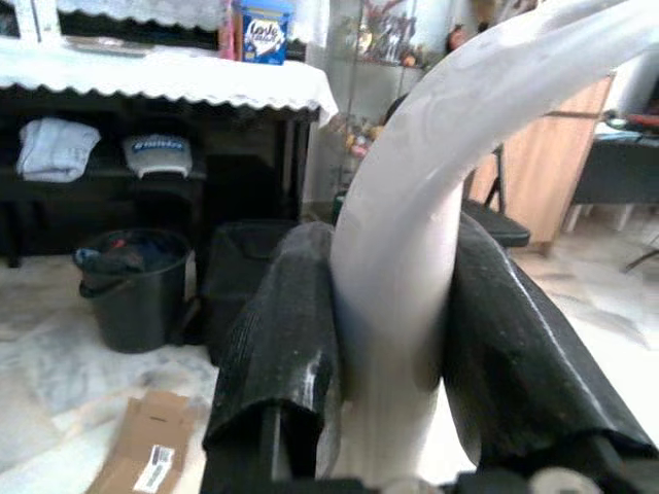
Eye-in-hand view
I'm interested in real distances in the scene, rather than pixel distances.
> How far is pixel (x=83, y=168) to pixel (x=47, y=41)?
about 0.37 m
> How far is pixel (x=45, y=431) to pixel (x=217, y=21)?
about 1.25 m
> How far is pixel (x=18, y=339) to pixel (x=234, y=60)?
about 0.99 m
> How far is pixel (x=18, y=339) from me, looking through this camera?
about 1.11 m
